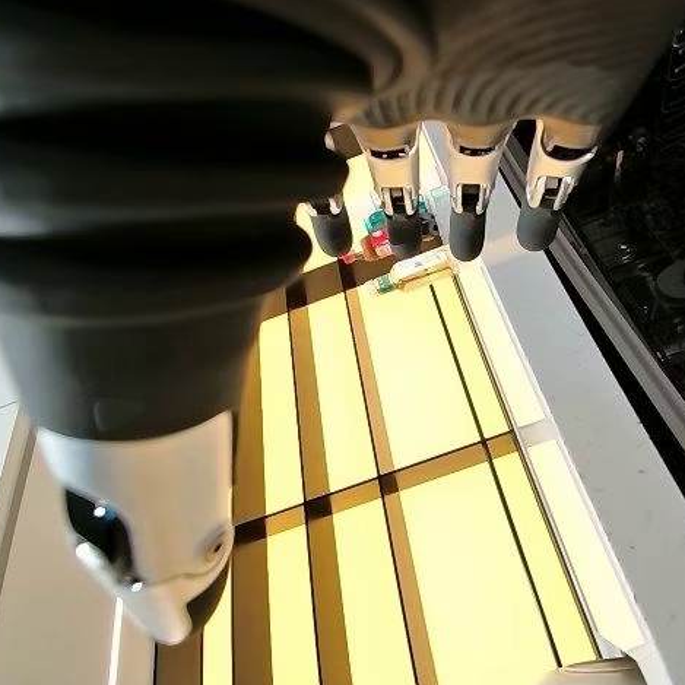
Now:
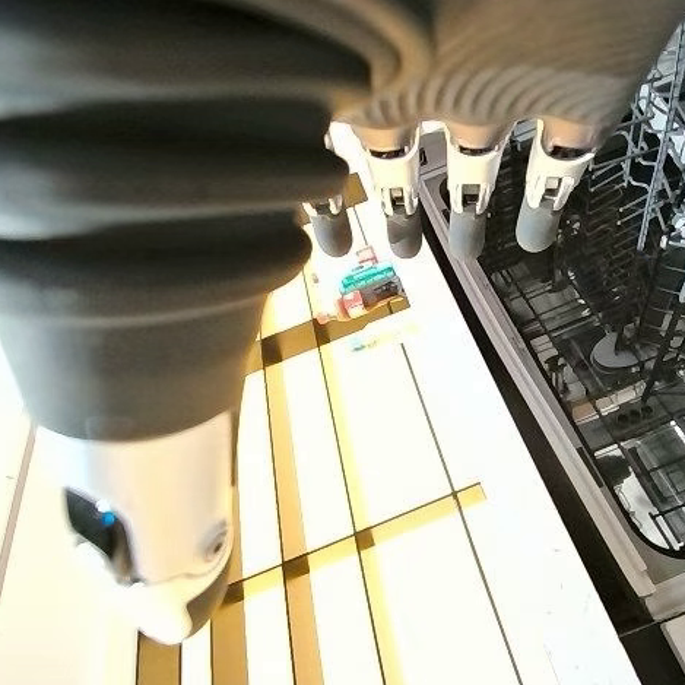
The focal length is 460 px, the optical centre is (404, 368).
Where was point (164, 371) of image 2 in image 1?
on the gripper
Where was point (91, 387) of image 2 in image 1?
on the gripper
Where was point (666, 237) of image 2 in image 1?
out of view
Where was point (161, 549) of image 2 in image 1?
on the gripper
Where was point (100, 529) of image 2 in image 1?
on the gripper
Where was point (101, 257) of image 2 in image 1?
on the gripper
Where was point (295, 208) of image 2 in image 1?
on the gripper
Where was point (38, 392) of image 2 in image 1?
on the gripper
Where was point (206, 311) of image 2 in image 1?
on the gripper
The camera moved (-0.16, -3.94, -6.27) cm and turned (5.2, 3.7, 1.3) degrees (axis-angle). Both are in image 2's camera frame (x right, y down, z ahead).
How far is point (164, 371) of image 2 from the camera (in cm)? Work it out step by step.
In image 1: it moves with the camera, so can't triangulate
Depth ≈ 6.4 cm
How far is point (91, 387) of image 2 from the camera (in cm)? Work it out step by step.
In image 1: it moves with the camera, so can't triangulate
Depth ≈ 6.2 cm
